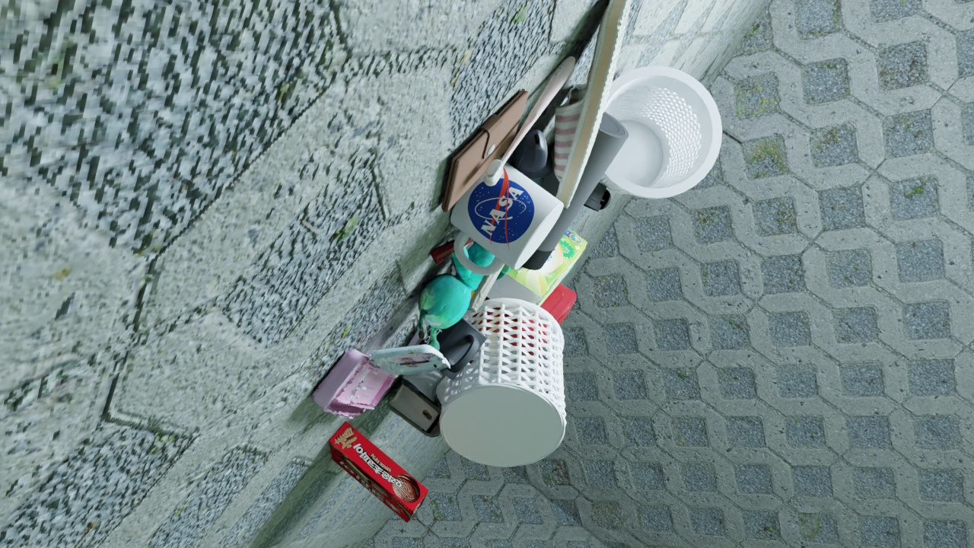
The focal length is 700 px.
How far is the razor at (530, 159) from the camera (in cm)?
79.1
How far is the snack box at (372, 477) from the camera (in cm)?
103.2
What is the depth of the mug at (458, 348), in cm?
98.2
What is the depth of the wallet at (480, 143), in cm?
69.4
